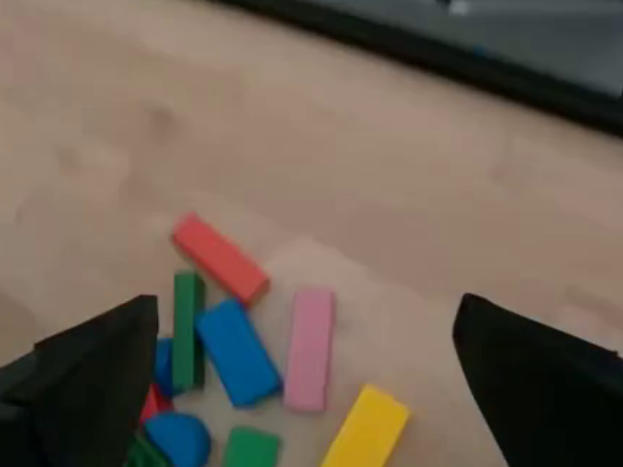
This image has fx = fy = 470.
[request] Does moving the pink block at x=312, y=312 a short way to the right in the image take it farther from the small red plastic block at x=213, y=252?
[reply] yes
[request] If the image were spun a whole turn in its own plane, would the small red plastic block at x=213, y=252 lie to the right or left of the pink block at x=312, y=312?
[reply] left
